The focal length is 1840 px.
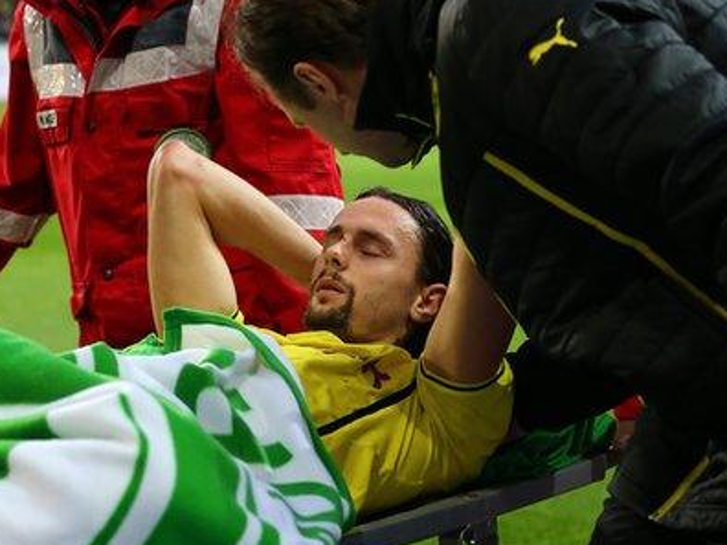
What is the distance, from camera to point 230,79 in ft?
15.7

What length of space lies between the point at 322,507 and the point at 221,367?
1.08ft

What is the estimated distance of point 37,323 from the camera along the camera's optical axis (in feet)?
32.7

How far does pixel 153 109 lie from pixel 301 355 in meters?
1.31

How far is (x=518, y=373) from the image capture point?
12.2 feet

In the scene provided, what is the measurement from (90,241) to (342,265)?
3.80 ft

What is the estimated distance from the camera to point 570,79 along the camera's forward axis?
2489 mm

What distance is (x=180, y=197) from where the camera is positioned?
13.8 ft

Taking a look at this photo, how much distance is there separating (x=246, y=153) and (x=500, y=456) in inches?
54.1

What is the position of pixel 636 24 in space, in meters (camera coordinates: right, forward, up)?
(0.37, 2.51, 0.34)

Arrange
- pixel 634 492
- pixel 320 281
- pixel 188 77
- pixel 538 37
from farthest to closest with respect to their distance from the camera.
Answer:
1. pixel 188 77
2. pixel 320 281
3. pixel 634 492
4. pixel 538 37

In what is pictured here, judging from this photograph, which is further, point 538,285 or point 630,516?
point 630,516

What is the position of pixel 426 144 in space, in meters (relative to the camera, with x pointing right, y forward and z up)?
(0.10, 3.05, 0.21)

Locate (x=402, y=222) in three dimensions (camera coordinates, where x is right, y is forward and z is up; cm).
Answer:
(9, 406, 11)

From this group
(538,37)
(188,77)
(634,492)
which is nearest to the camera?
(538,37)

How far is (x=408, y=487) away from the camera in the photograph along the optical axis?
364 cm

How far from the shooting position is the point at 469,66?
2.59 metres

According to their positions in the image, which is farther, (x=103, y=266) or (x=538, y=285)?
(x=103, y=266)

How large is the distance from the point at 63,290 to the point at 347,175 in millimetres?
6638

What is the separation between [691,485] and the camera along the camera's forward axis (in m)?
2.94

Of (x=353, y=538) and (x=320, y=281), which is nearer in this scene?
(x=353, y=538)

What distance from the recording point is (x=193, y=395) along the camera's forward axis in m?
3.21

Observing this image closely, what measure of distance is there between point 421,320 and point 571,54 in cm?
158
